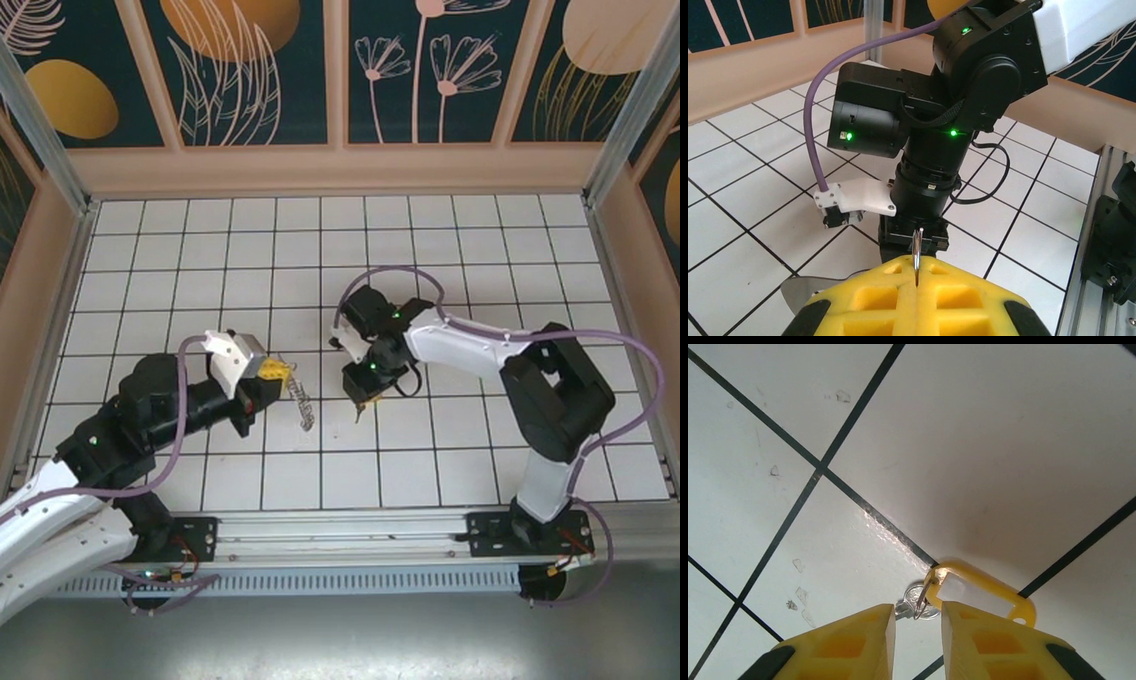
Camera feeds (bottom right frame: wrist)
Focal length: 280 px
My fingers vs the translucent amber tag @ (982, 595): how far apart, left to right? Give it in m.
Right 0.028 m
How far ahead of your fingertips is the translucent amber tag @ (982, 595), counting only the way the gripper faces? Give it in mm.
22 mm
